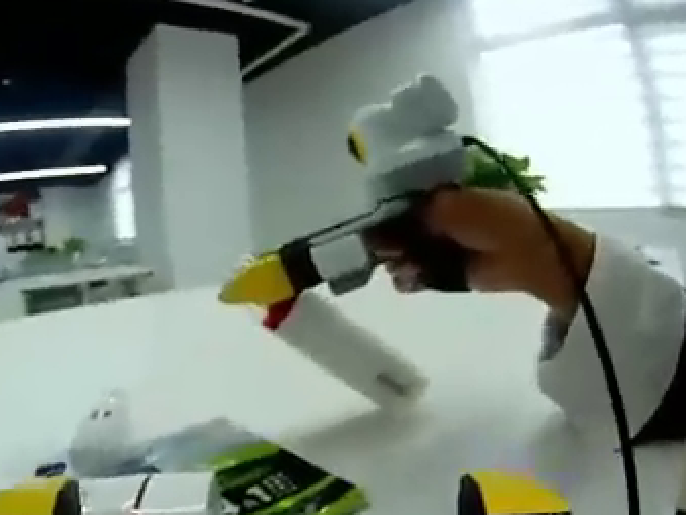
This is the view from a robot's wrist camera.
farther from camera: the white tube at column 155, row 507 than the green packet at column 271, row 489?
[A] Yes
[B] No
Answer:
[B] No
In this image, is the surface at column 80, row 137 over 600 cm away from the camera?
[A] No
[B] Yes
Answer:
[A] No
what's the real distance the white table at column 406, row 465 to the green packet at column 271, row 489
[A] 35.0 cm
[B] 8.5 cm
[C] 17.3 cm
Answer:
[B] 8.5 cm
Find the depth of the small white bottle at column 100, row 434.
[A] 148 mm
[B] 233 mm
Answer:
[B] 233 mm
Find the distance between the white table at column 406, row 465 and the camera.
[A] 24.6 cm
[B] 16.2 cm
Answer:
[A] 24.6 cm
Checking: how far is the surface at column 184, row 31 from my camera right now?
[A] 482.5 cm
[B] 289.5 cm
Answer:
[B] 289.5 cm
